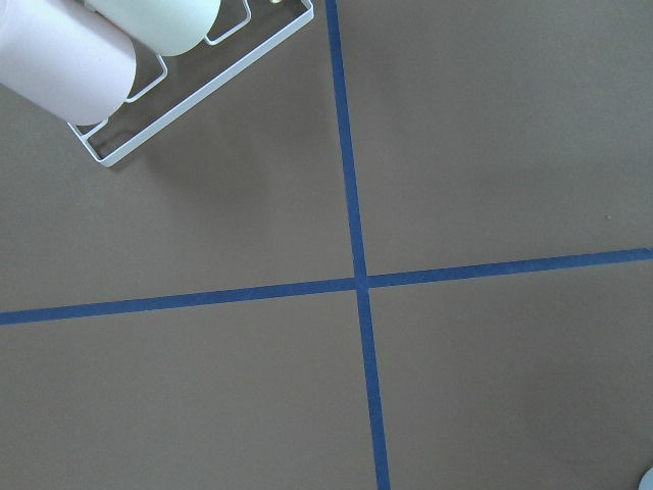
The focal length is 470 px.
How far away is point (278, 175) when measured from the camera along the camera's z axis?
1.318 ft

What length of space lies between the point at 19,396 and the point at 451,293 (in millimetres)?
359

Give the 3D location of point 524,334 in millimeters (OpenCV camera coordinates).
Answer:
(157, 69, 377)

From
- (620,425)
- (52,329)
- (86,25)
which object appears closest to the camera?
(86,25)

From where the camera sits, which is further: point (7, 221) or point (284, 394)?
point (7, 221)

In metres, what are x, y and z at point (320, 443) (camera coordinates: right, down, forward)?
(-0.005, 0.153, 0.370)

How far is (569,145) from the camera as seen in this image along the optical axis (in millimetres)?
398

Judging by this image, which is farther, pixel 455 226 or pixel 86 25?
pixel 455 226

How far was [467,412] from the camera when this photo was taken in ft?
1.213

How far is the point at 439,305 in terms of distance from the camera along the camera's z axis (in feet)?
1.254

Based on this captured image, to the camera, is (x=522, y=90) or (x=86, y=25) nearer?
(x=86, y=25)

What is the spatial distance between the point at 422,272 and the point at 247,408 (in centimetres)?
17.8

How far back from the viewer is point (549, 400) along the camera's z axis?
36.9 centimetres

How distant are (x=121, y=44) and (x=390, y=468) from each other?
1.182ft

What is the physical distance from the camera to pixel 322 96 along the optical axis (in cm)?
41.0

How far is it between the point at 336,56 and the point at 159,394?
12.60 inches

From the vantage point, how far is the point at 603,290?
0.380 metres

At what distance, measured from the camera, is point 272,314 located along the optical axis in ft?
1.264

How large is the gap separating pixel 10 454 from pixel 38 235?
0.178 m

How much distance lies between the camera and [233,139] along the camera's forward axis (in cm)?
40.7

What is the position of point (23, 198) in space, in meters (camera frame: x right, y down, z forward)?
(-0.260, -0.042, 0.406)

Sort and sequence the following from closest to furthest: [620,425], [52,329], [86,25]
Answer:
[86,25] → [620,425] → [52,329]
